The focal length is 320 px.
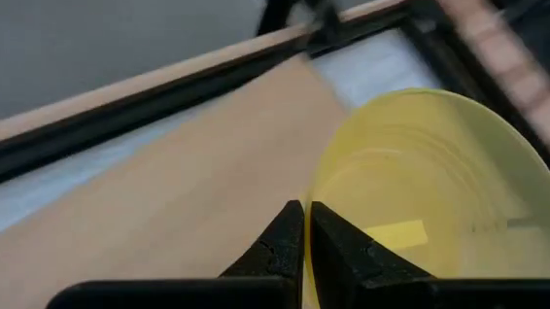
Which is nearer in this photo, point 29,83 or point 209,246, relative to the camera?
point 209,246

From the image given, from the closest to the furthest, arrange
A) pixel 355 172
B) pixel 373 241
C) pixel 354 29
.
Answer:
pixel 373 241 < pixel 355 172 < pixel 354 29

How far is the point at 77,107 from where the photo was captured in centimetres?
23.9

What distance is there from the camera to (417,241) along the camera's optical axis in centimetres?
14.3

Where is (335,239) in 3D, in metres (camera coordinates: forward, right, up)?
(0.075, 0.015, -0.021)

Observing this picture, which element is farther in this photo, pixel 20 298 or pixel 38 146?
pixel 38 146

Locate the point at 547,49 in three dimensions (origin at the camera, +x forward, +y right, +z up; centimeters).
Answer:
(176.0, 153.7, 59.4)

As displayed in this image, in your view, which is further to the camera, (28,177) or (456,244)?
(28,177)

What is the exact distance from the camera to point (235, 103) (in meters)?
0.239

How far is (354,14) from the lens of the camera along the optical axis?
1.122 ft

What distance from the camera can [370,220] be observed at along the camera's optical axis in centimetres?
13.9

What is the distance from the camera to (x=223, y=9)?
51.27 inches

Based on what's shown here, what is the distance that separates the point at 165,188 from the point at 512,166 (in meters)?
0.192

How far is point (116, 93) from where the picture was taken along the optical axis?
0.252 meters

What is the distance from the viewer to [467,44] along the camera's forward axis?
39.2 centimetres

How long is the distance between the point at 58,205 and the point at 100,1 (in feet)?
4.027

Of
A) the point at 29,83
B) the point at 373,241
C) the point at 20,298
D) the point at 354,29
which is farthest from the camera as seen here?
the point at 29,83

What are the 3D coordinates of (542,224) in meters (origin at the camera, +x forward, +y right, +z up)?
(0.136, 0.118, -0.031)

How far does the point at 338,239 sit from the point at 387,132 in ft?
0.268

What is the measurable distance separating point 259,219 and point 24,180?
0.168 meters

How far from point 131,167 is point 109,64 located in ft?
3.380

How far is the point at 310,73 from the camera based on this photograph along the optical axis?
0.879 ft

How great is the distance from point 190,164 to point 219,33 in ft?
3.788
